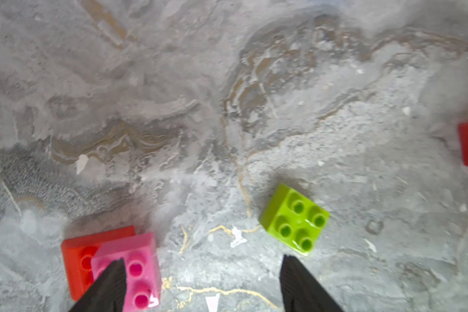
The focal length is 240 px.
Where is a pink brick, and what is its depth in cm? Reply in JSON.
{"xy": [135, 248], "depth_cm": 13.1}
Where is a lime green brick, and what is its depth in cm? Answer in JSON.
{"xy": [293, 219], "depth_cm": 15.7}
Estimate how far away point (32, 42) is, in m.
0.160
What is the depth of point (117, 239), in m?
0.157
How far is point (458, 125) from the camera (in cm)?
18.5
